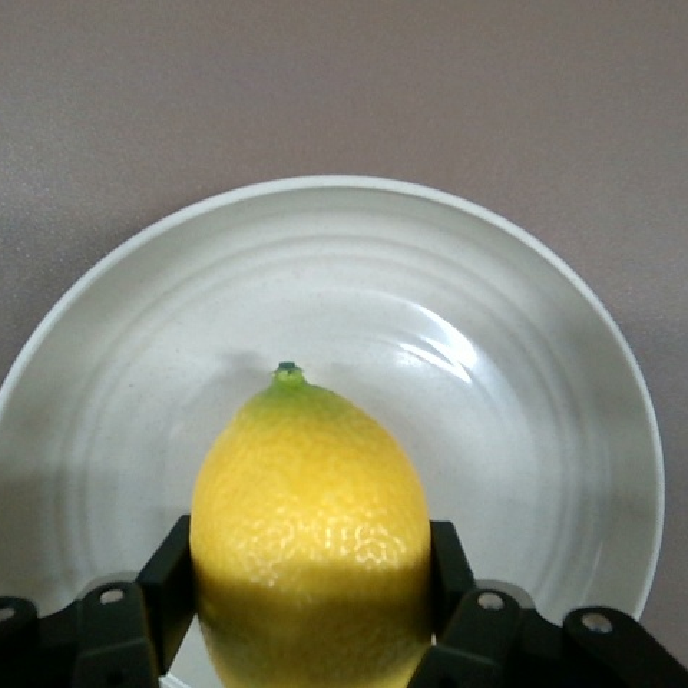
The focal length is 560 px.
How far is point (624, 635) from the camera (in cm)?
10.1
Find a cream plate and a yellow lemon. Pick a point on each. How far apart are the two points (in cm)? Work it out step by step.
Cream plate: pixel (490, 316), depth ≈ 16.8 cm
Yellow lemon: pixel (311, 488), depth ≈ 12.6 cm
Offset across the image ≈ 6.6 cm
Depth offset = 16.8 − 12.6 = 4.2 cm
Straight-line distance = √(offset across the image² + depth offset²) = √(6.6² + 4.2²) = 7.8 cm
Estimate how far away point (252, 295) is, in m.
0.161
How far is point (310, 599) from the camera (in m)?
0.118
